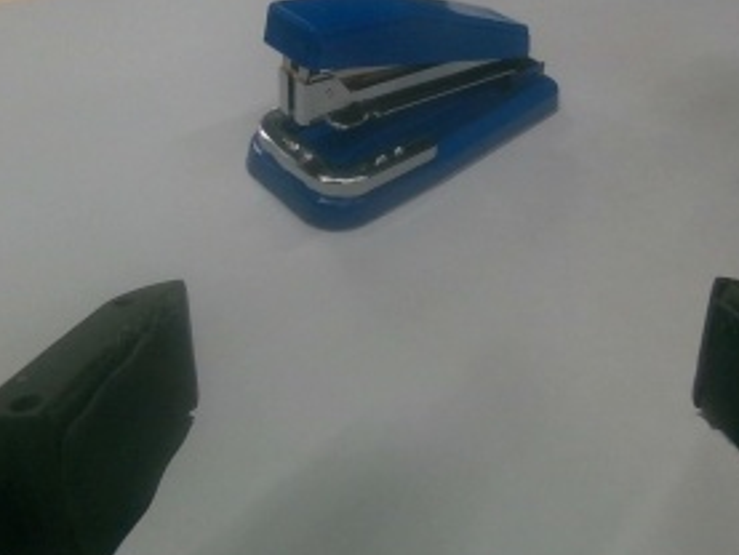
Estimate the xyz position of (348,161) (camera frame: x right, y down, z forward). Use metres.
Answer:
(-0.007, -0.038, 0.191)

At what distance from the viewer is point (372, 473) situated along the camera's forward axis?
13.6cm

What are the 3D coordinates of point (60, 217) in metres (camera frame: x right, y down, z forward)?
(-0.101, -0.020, 0.191)

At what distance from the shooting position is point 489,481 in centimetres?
13.6

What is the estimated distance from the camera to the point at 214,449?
0.456ft

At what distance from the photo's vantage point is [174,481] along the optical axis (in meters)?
0.133

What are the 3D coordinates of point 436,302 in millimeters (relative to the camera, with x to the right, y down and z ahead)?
(20, 8, 173)

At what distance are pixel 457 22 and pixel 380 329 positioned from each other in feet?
0.359

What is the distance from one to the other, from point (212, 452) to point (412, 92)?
136 millimetres

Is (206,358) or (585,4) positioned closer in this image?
(206,358)

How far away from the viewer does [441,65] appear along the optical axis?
20.8 cm

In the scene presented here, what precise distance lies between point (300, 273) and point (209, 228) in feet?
0.119

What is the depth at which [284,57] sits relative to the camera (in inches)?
6.90

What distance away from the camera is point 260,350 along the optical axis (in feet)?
0.521

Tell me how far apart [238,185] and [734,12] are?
12.70 inches

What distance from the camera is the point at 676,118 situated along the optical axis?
251mm

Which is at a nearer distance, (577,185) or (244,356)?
(244,356)

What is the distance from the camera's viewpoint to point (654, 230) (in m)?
0.200

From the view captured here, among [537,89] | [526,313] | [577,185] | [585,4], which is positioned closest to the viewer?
[526,313]

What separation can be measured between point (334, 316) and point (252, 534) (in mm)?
63

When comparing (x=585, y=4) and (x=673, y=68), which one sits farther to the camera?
(x=585, y=4)

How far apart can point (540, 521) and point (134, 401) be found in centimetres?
9.7

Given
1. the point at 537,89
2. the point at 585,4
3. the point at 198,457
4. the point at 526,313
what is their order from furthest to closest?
the point at 585,4
the point at 537,89
the point at 526,313
the point at 198,457
